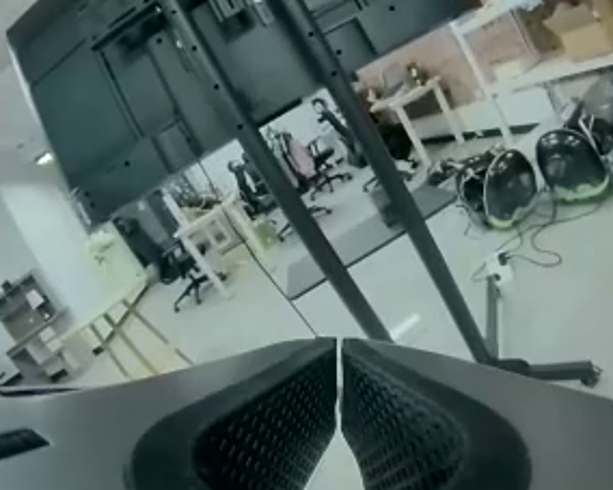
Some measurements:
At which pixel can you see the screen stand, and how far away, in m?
(244,14), 0.6 metres
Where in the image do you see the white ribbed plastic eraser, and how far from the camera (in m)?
I'd need a view that shows the white ribbed plastic eraser, and this one doesn't.
